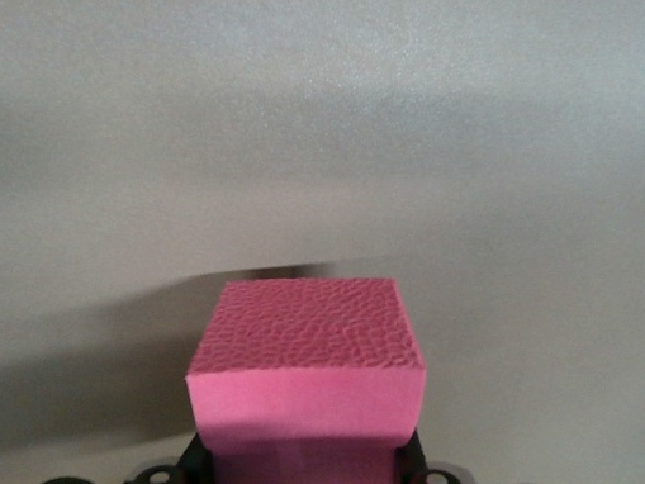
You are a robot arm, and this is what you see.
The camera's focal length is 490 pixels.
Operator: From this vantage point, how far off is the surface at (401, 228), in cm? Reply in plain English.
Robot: Roughly 20.9 cm.
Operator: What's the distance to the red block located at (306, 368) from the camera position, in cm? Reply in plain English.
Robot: The red block located at (306, 368) sits about 11.8 cm away.
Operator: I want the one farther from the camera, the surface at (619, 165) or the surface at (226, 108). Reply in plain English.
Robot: The surface at (619, 165) is further.
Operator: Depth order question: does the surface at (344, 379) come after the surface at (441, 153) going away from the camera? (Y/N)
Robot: N.
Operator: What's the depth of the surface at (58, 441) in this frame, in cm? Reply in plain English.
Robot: Roughly 18.3 cm.
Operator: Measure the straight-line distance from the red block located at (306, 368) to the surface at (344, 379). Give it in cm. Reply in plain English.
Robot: Around 1.0 cm, point to point.
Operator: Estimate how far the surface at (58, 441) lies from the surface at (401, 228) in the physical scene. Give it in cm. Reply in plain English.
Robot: My estimate is 15.7 cm.
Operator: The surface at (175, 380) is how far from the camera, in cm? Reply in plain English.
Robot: The depth is 19.2 cm.
